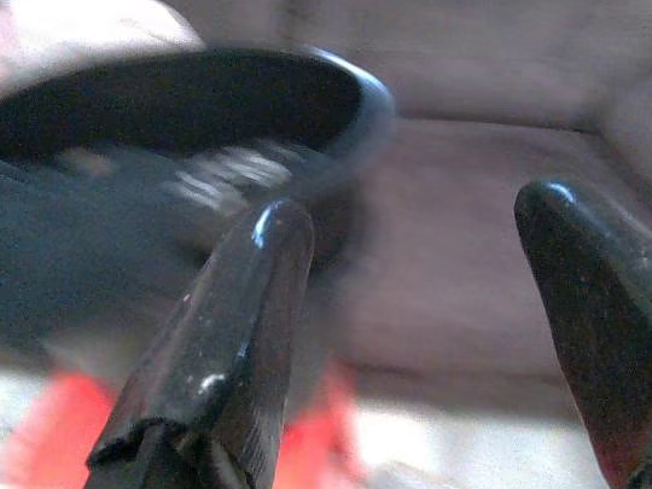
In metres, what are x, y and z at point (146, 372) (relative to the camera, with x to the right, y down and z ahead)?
(-0.022, 0.016, 0.062)

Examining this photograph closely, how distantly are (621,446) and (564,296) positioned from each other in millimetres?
25

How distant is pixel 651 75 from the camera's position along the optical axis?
0.849 meters

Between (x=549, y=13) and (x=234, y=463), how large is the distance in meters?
1.102

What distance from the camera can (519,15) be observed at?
94.5 cm

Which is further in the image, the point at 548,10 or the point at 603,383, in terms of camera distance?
the point at 548,10

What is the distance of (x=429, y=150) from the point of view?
2.710ft

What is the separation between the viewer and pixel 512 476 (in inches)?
30.02

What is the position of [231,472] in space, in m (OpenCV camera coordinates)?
(-0.012, 0.029, 0.063)

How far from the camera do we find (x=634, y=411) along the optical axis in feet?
0.206

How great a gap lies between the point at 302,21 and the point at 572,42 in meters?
0.546

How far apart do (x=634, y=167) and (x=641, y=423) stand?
87.0 cm

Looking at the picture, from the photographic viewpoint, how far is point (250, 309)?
6.4 cm

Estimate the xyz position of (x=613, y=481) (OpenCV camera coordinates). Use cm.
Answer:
(4.1, 3.3, 6.7)

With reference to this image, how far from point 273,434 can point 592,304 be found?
0.051 m

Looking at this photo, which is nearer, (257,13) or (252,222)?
(252,222)

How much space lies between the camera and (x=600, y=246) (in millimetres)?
70

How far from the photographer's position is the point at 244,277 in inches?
2.70

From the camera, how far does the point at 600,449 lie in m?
0.070

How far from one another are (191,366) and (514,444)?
863 millimetres

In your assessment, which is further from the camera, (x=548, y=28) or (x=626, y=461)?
(x=548, y=28)
